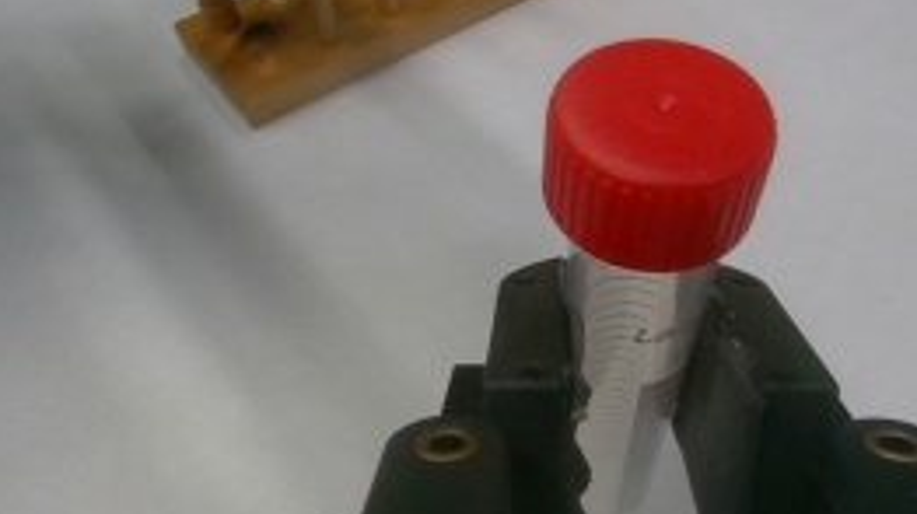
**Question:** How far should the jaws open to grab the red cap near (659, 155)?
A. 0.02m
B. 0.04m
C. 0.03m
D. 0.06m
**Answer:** A.

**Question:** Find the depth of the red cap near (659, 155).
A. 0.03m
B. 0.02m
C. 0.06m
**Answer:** C.

